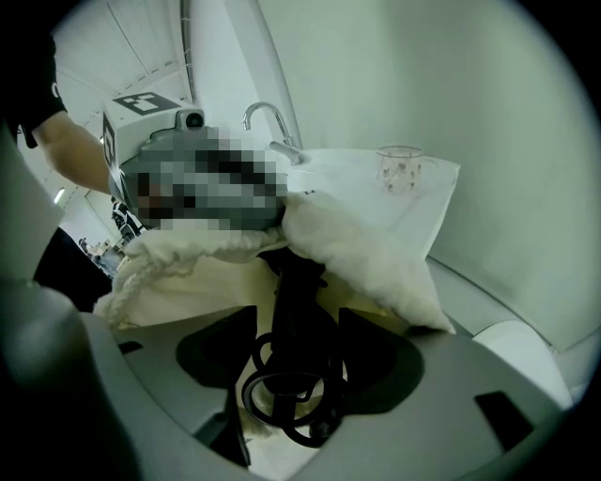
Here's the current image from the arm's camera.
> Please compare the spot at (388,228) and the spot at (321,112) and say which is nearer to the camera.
the spot at (388,228)
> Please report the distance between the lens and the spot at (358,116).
about 0.394 m
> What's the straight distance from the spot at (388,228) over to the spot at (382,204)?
about 0.070 m
